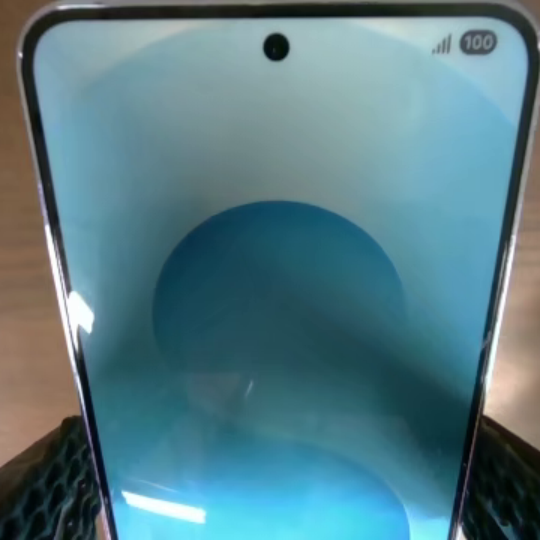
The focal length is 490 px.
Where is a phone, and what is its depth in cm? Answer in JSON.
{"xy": [281, 143], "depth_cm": 7.1}
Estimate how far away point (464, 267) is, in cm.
7.7
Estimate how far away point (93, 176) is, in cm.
7.3
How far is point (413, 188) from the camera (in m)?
0.07
